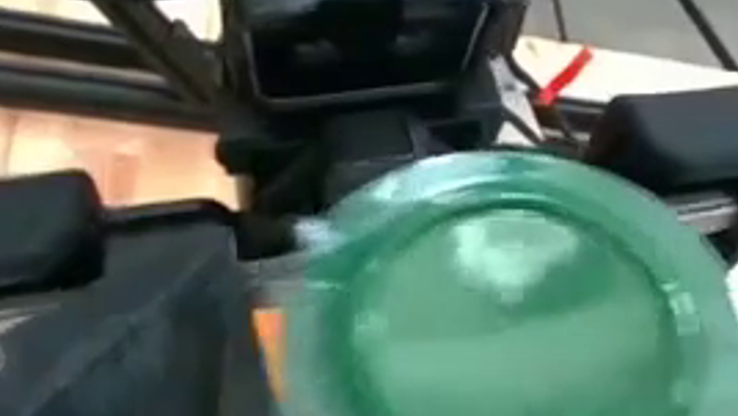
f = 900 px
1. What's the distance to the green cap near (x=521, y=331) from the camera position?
89 mm.
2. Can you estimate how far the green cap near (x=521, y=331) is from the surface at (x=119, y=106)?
498 mm.
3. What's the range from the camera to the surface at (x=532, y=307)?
90 mm.
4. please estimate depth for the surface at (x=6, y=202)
174 mm.
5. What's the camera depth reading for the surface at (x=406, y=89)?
181 mm.
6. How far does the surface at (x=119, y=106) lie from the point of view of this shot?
554 mm.
